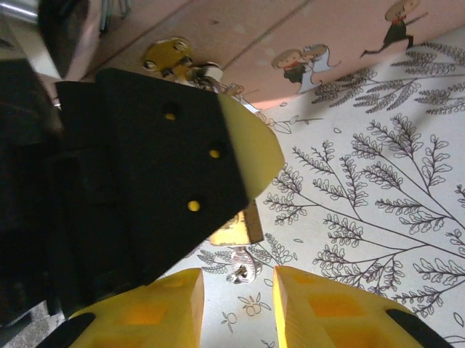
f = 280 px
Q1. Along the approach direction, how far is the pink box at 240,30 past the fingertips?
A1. Along the gripper's pointing direction, the pink box at 240,30 lies ahead of the fingertips by 50 mm.

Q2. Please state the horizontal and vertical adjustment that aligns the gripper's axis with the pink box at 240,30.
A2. To line the gripper up with the pink box at 240,30 in its own frame, it should move 1 mm right and 76 mm up.

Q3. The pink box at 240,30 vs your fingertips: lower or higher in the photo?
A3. The pink box at 240,30 is higher in the photo.

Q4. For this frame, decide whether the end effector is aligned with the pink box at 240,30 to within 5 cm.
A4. No.

